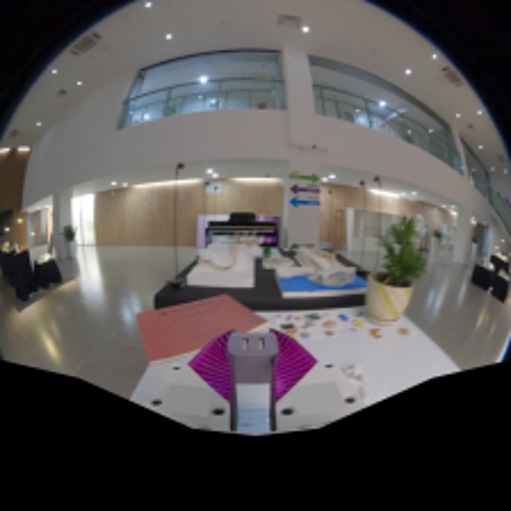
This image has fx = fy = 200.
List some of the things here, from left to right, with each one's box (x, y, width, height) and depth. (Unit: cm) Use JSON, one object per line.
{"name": "red paper folder", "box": [137, 294, 130, 69], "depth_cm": 53.9}
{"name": "blue folder", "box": [278, 276, 89, 16], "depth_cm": 93.4}
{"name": "directional arrow sign", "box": [290, 196, 29, 12], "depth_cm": 351.7}
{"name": "potted green plant", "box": [367, 217, 60, 107], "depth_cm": 49.6}

